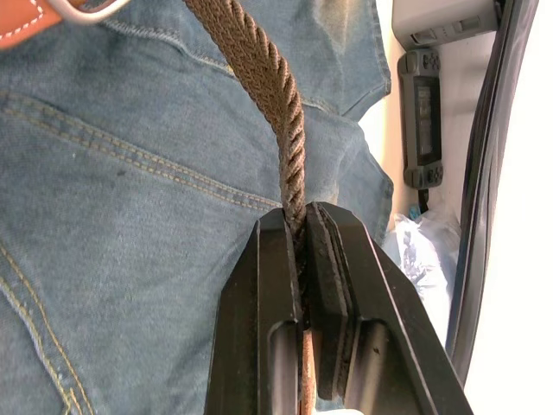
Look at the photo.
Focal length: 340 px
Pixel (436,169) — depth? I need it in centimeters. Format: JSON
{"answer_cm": 52.5}
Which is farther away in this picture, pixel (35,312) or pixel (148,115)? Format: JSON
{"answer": "pixel (148,115)"}
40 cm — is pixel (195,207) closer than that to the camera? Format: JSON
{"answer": true}
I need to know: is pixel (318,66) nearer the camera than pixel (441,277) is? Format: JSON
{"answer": true}
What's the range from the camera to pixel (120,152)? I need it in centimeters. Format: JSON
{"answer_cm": 16.9}
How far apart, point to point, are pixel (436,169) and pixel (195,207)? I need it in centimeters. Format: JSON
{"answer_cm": 43.8}
